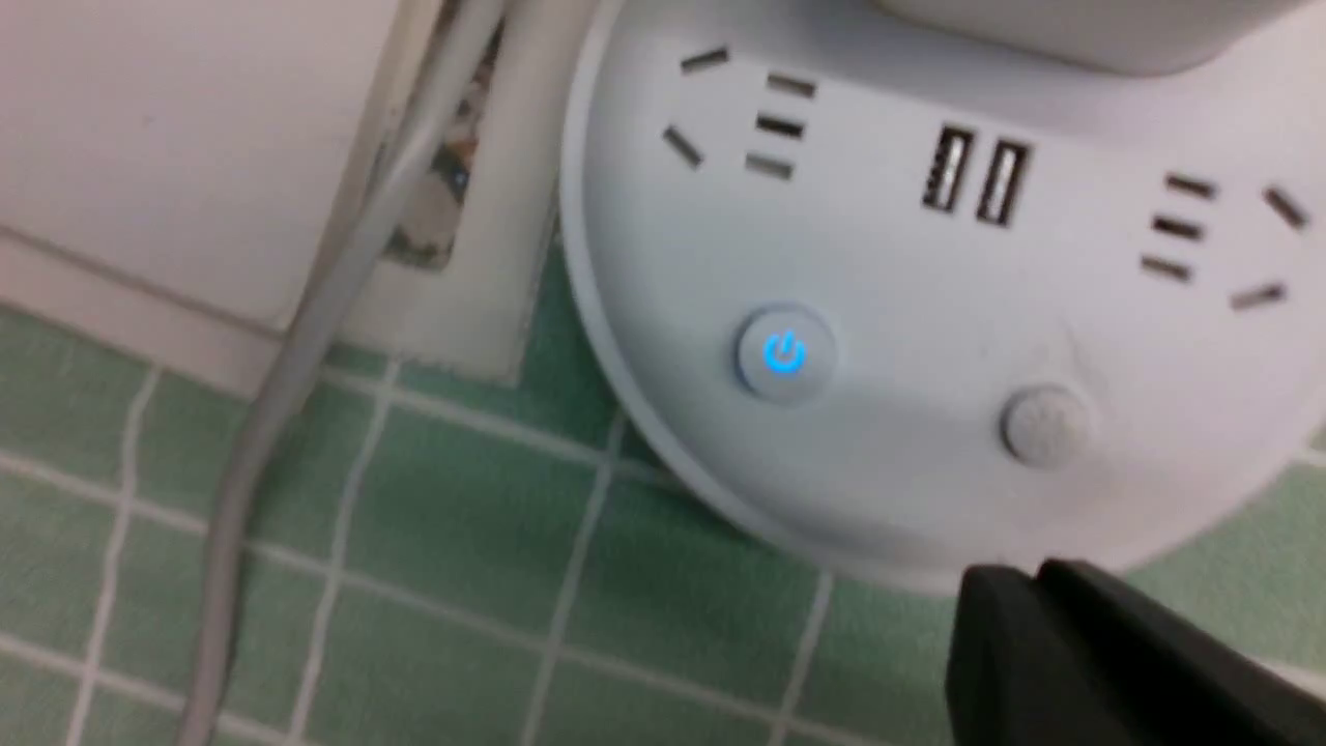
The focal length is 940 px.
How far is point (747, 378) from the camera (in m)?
0.153
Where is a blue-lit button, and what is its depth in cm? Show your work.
Position in the image: (784, 345)
Edge pixels: (737, 354), (835, 354)
Size in the image = 835 - 737 = 98 px
Real size ≈ 1.6 cm
Depth = focal length · real size / size in the image = 940 · 1.6 / 98 = 15.3 cm
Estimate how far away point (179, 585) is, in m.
0.198
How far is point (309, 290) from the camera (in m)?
0.153
